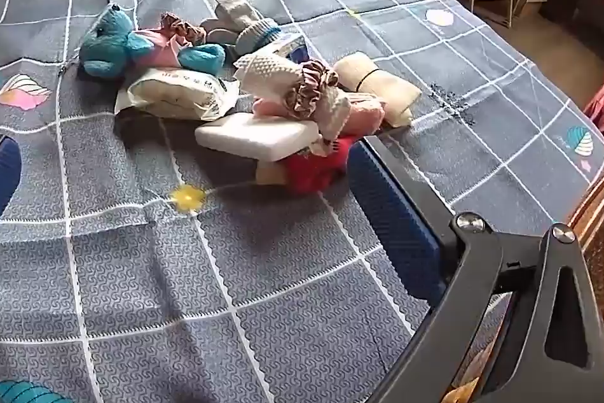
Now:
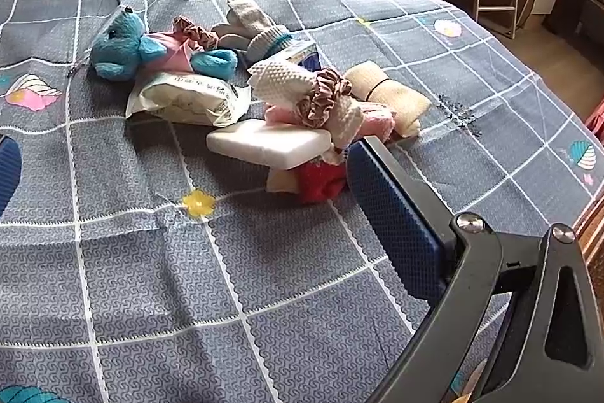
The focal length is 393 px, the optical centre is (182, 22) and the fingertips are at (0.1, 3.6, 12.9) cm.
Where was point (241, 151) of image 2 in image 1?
[228, 144]
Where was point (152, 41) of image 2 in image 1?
[139, 38]
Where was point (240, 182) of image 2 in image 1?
[230, 175]
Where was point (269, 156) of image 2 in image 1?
[256, 148]
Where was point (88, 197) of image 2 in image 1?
[77, 193]
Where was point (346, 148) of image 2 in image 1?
[338, 142]
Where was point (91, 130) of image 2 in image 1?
[81, 128]
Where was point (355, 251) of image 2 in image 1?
[345, 243]
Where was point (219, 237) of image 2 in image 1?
[208, 230]
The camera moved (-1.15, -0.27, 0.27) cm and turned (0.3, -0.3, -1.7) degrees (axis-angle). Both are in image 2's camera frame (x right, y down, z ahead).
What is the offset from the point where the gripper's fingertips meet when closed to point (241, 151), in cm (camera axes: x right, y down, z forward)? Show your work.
In image 1: (228, 144)
Lens distortion: small
Corrected for the turn = (228, 144) rotated by (-0.3, 0.3, 1.7) degrees = (226, 148)
Disparity in x = 226 - 241 = -15 px
Pixels from centre = 226 - 182 = 44 px
Depth = (focal length * move right - pixels from centre * move ahead) / disparity = (393 * (-1.15) - 44 * 0.27) / (-15) = (-451.95 - 11.88) / (-15) = -463.83 / (-15) = 30.9 cm
Right of the camera: about 4.8 cm
Down from the camera: about 10.6 cm
Offset = (right, down, depth) - fingertips = (4.8, 10.6, 30.9) - (0.1, 3.6, 12.9) = (4.7, 7.0, 18.0) cm
Between the fingers? no
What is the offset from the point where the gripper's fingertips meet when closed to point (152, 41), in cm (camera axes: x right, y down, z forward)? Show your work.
In image 1: (139, 38)
Lens distortion: small
Corrected for the turn = (139, 38) rotated by (-0.3, 0.3, 1.7) degrees = (141, 39)
Disparity in x = 141 - 152 = -11 px
Pixels from centre = 141 - 182 = -41 px
Depth = (focal length * move right - pixels from centre * move ahead) / disparity = (393 * (-1.15) - (-41) * 0.27) / (-11) = (-451.95 - (-11.07)) / (-11) = -440.88 / (-11) = 40.1 cm
Right of the camera = (x - centre x) * depth / focal length = (152 - 182) * 40.1 / 393 = -3.1 cm
Down from the camera = (y - centre y) * depth / focal length = (41 - 22) * 40.1 / 393 = 1.9 cm
Offset = (right, down, depth) - fingertips = (-3.1, 1.9, 40.1) - (0.1, 3.6, 12.9) = (-3.2, -1.7, 27.2) cm
Between the fingers? no
